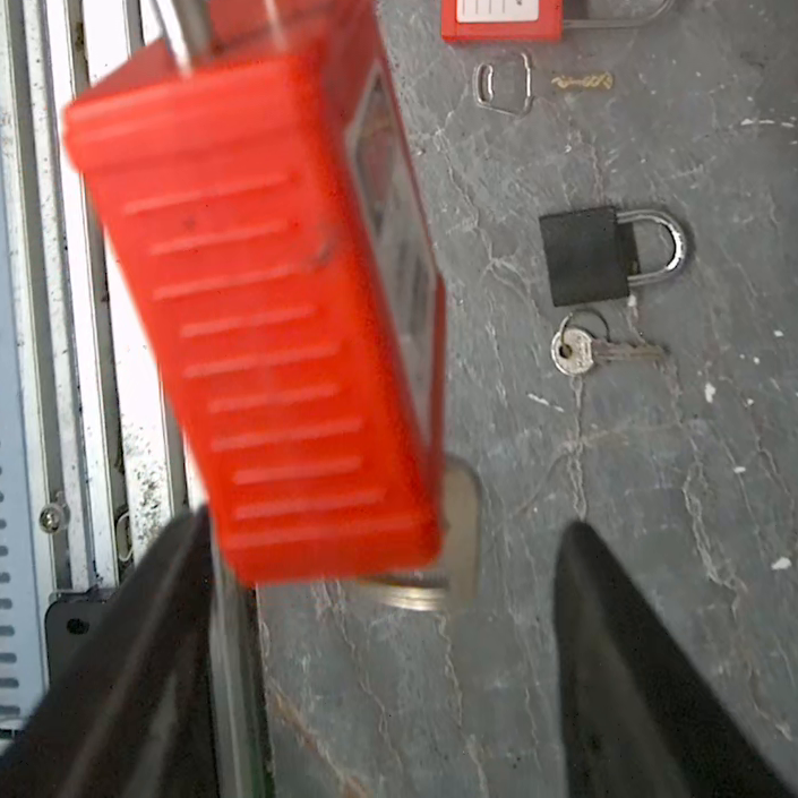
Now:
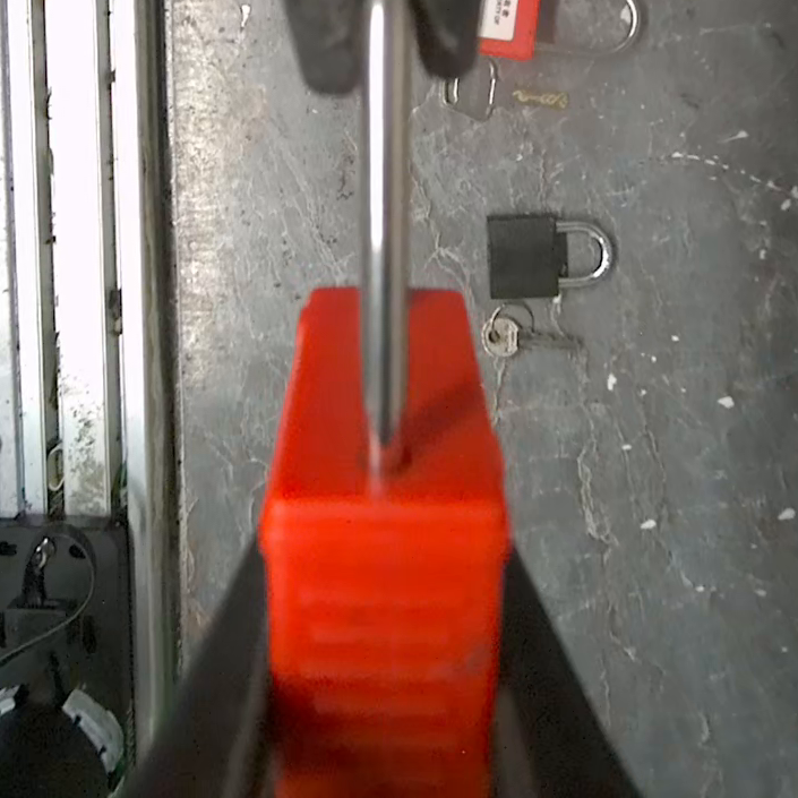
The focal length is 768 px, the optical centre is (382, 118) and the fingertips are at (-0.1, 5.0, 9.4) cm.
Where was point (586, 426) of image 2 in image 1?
[688, 447]
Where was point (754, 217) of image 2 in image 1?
out of view
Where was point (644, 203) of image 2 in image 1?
[717, 180]
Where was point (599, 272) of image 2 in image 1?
[674, 264]
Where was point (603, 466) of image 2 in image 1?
[715, 495]
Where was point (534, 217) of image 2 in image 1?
[592, 211]
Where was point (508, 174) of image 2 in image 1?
[558, 169]
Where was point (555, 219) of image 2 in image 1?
[616, 210]
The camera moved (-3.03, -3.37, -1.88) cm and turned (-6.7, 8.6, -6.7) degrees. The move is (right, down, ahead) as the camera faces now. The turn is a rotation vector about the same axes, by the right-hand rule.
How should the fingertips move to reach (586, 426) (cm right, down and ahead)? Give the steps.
Same point in image 1: (688, 447)
Lens distortion: small
Without the rotation = (688, 447) rotated by (6.7, -8.6, 6.7) degrees = (520, 358)
Shift in y = 358 − 426 = -68 px
Pixels from centre = 358 − 118 = 240 px
Depth = (focal length × move down − pixels from centre × move ahead) / shift = (768 × (-3.37) − 240 × (-1.88)) / (-68) = (-2588.16 − (-451.2)) / (-68) = -2136.96 / (-68) = 31.4 cm
Right of the camera ≈ 8.5 cm
Down from the camera ≈ 11.8 cm
Offset = (right, down, depth) − fingertips = (8.5, 11.8, 31.4) − (-0.1, 5.0, 9.4) = (8.6, 6.8, 22.0) cm
Between the fingers? no
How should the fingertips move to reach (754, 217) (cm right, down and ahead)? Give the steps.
Same point in image 1: out of view, so can't triangulate
Estimated depth ≈ 31.5 cm
Right of the camera ≈ 15.4 cm
Down from the camera ≈ 3.8 cm
Offset = (right, down, depth) − fingertips = (15.4, 3.8, 31.5) − (-0.1, 5.0, 9.4) = (15.5, -1.2, 22.1) cm
Between the fingers? no
